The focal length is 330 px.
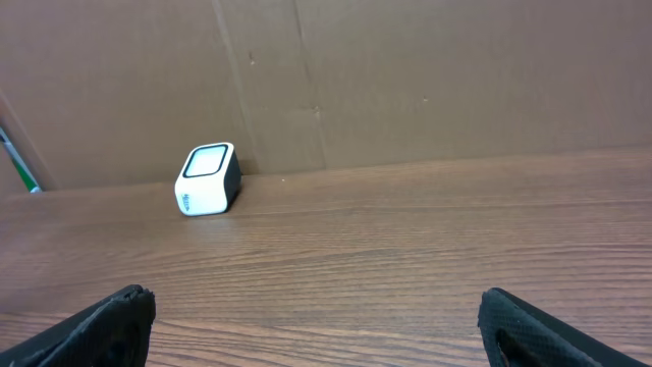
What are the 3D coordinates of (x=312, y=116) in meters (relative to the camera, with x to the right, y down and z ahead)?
(-0.020, -0.122, 0.622)

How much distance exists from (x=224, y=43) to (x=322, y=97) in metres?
0.202

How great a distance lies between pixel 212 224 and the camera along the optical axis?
53.6 cm

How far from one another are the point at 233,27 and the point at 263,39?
57 millimetres

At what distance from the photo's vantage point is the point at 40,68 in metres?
0.714

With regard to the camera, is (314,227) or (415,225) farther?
(314,227)

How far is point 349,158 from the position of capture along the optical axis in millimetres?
644

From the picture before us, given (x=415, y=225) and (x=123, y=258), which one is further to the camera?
(x=123, y=258)

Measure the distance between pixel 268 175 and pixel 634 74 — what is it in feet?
2.044

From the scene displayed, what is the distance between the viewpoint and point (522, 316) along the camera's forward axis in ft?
0.244

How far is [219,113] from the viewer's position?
663 millimetres

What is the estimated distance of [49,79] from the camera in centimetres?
72.2

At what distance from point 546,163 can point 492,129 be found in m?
0.098

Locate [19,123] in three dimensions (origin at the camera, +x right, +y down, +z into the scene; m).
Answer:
(-0.743, -0.142, 0.802)

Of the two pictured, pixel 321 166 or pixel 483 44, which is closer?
pixel 483 44

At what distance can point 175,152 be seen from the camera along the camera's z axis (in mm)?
732

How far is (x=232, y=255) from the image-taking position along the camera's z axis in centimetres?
44.8
